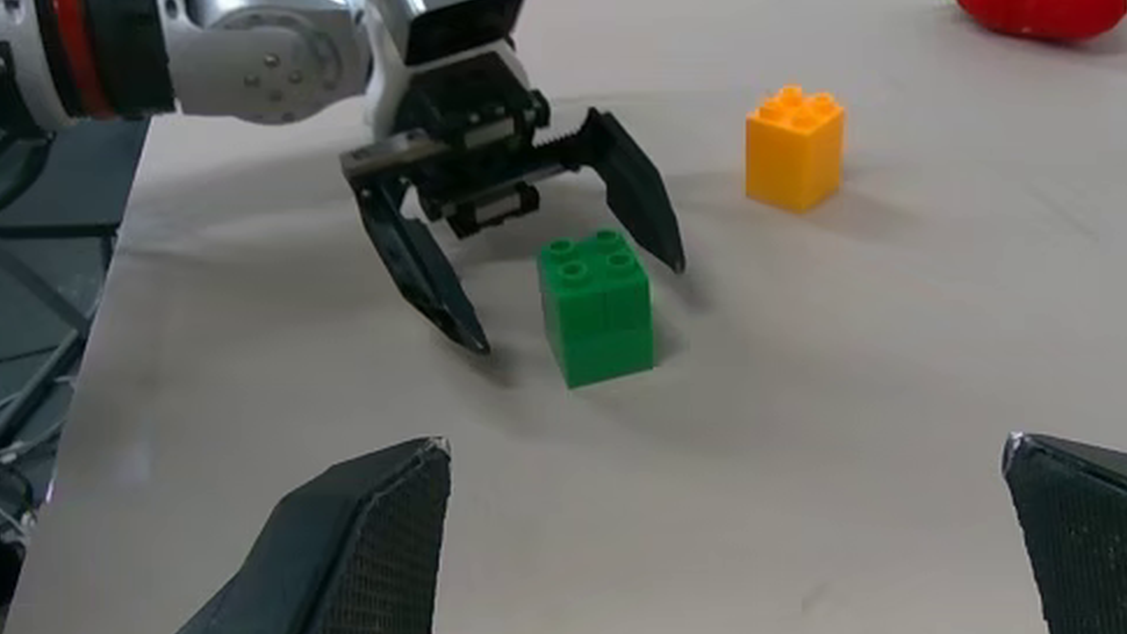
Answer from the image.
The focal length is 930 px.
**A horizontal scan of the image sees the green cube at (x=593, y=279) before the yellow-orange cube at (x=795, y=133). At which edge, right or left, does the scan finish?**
Right

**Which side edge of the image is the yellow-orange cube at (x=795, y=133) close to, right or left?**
Right

